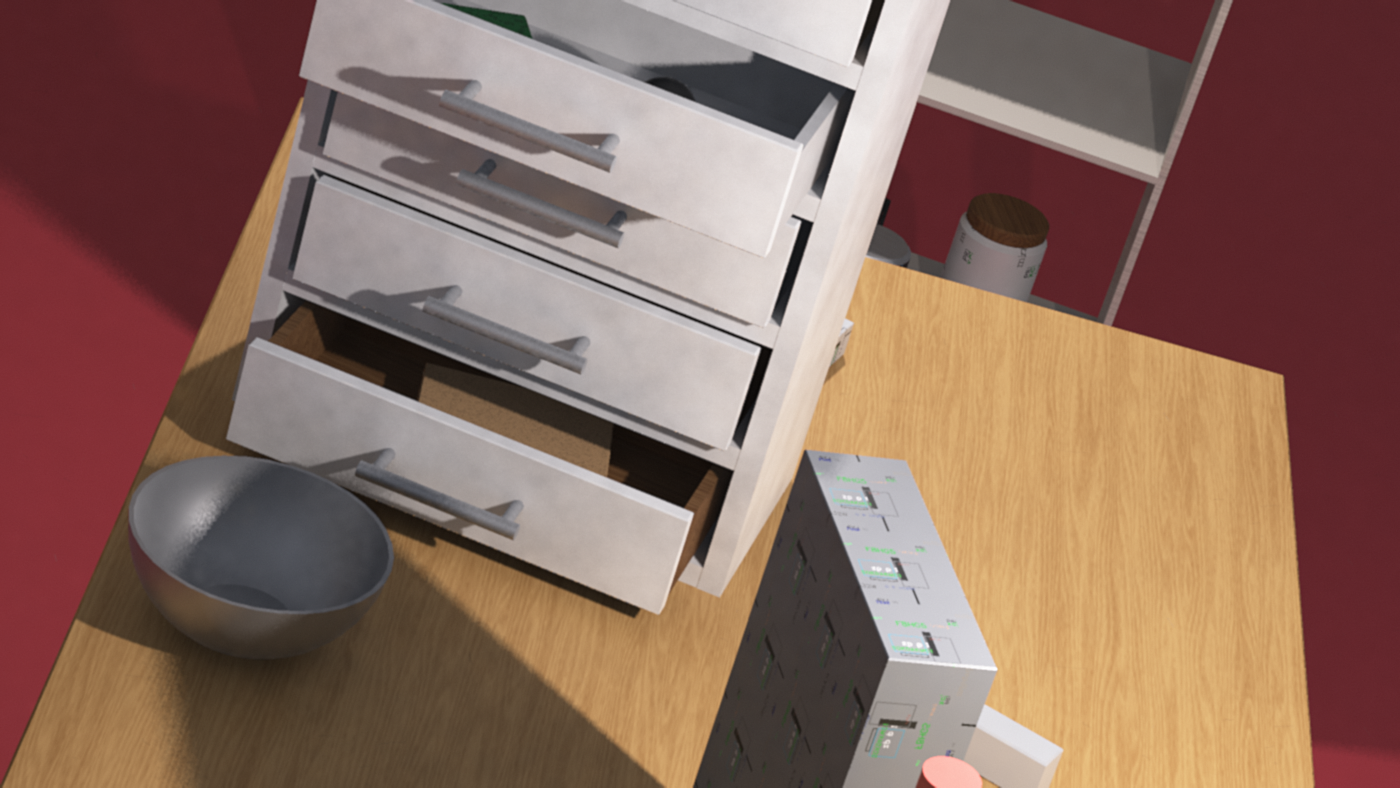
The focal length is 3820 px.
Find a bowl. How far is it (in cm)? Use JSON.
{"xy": [256, 554], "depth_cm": 238.4}
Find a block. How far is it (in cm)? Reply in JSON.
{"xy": [1011, 753], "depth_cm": 239.4}
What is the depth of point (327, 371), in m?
2.44
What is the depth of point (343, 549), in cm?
237.3
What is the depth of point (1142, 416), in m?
2.87
